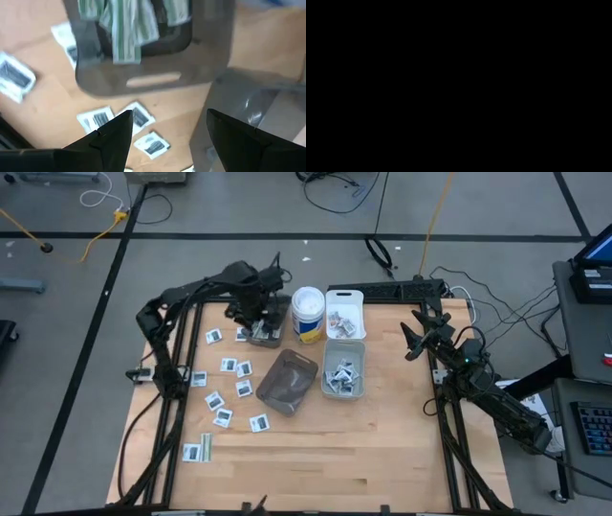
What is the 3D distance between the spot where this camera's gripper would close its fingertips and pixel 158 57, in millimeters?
121

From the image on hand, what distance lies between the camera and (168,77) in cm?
23.0

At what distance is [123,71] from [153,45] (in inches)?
2.17

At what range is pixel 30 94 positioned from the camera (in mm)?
221

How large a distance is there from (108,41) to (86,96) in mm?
91

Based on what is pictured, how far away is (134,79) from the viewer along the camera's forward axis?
22.6 centimetres

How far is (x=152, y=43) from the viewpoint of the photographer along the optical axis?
204 millimetres

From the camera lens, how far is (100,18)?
7.12 inches

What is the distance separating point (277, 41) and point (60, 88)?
32.0cm

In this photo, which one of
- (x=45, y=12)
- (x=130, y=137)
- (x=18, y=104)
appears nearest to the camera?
(x=130, y=137)

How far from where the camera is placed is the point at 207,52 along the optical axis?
21.7 cm

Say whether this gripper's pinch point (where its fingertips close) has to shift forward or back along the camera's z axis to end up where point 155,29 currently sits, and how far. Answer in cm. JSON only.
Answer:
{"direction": "forward", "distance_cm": 8.1}

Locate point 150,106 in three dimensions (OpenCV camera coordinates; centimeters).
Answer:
(-0.6, 3.1, 25.1)

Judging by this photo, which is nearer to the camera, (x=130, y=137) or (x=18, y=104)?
(x=130, y=137)

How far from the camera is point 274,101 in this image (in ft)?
0.884

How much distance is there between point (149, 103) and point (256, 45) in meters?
0.178

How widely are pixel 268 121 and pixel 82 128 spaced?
1.108 ft

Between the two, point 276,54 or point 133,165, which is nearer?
point 276,54

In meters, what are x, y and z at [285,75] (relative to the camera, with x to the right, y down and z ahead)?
(0.212, -0.020, 0.247)

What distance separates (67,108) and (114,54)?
0.392 ft

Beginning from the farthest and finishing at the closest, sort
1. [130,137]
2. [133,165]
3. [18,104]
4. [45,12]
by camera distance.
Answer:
[133,165] > [18,104] > [45,12] > [130,137]

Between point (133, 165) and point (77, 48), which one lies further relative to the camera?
point (133, 165)

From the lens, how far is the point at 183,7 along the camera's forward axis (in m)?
0.183

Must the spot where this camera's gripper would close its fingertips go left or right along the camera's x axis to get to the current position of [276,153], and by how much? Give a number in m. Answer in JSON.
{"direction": "right", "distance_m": 0.031}

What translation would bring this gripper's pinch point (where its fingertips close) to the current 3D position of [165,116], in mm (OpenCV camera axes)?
(10, 29, 153)

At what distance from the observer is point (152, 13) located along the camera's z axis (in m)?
0.184

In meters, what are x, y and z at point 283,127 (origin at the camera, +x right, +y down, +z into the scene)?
(0.257, 0.080, 0.303)
